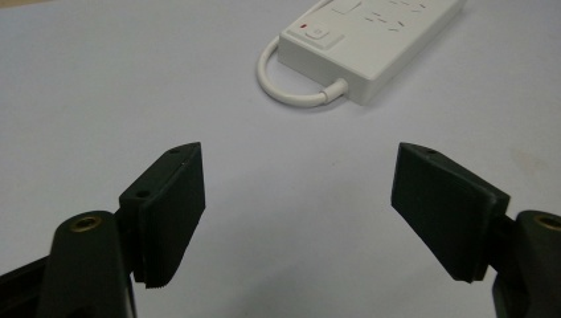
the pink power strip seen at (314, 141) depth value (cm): not in view
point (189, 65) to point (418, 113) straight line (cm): 18.8
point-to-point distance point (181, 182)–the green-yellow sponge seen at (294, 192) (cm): no green-yellow sponge visible
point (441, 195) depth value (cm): 8.5
